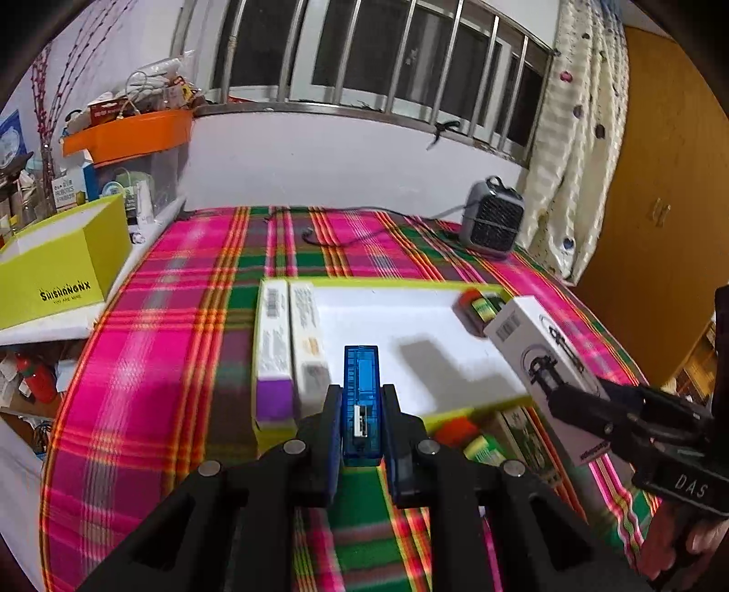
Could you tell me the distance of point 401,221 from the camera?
544 mm

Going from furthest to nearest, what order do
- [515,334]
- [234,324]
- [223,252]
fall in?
[223,252]
[234,324]
[515,334]

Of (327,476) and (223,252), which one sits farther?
(223,252)

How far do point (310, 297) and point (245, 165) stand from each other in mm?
568

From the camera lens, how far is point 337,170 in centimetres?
67.0

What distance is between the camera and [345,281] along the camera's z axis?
0.271m

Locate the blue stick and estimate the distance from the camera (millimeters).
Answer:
[361, 401], 111 millimeters

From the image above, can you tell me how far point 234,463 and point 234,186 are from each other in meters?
0.678

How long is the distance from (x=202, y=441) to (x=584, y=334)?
0.516 meters

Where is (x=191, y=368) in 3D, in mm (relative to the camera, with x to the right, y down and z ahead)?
(-142, 40, 201)

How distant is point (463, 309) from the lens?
31.3 centimetres

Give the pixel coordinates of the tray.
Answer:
[474,406]

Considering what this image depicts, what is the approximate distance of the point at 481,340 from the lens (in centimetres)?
28.6

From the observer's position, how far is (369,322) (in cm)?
27.7

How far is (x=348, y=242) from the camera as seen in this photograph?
42.2 centimetres

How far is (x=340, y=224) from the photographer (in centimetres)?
47.5

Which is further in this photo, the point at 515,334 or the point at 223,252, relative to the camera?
the point at 223,252

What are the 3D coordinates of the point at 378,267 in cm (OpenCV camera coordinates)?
(2.3, -7.1, 37.3)

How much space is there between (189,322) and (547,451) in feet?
1.090
